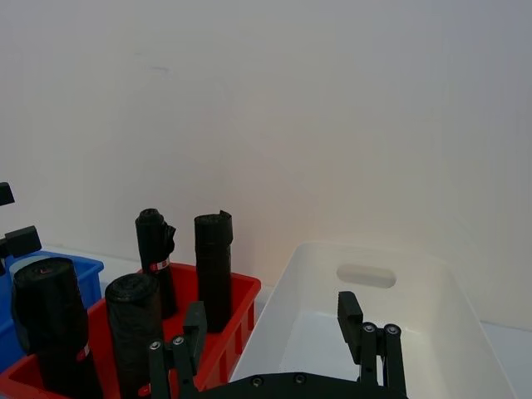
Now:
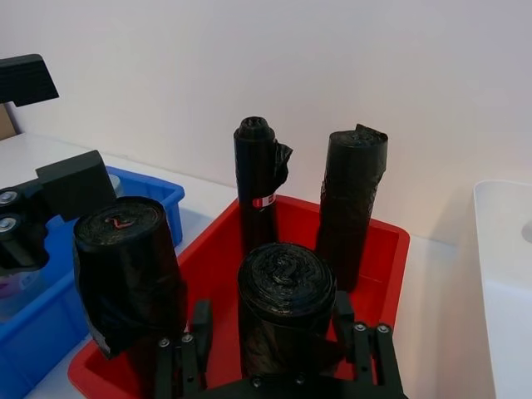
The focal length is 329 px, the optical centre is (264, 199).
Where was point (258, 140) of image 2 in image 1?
[151, 223]
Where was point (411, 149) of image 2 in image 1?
[269, 225]
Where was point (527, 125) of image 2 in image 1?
[330, 205]
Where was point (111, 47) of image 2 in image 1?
[54, 161]
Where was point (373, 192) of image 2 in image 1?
[226, 253]
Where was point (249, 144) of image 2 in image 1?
[145, 226]
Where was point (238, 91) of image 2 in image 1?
[150, 190]
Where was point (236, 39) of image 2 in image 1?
[147, 156]
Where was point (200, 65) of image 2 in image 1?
[122, 173]
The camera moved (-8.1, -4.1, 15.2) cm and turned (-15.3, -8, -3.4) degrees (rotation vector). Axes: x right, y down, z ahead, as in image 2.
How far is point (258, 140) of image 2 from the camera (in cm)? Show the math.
In image 1: (151, 223)
Lens distortion: small
Corrected for the turn = (151, 223) rotated by (15.3, 8, 3.4) degrees = (200, 130)
Disparity in x = 200 - 258 = -58 px
Pixels from centre = 200 - 264 = -64 px
Depth = (focal length * move right - pixels from centre * move ahead) / disparity = (329 * (-8.1) - (-64) * 15.2) / (-58) = (-2664.9 - (-972.8)) / (-58) = -1692.1 / (-58) = 29.2 cm
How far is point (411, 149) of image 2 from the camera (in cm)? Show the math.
In image 1: (269, 225)
Lens distortion: small
Corrected for the turn = (269, 225) rotated by (15.3, 8, 3.4) degrees = (317, 138)
Disparity in x = 317 - 411 = -94 px
Pixels from centre = 317 - 264 = 53 px
Depth = (focal length * move right - pixels from centre * move ahead) / disparity = (329 * (-8.1) - 53 * 15.2) / (-94) = (-2664.9 - 805.6) / (-94) = -3470.5 / (-94) = 36.9 cm
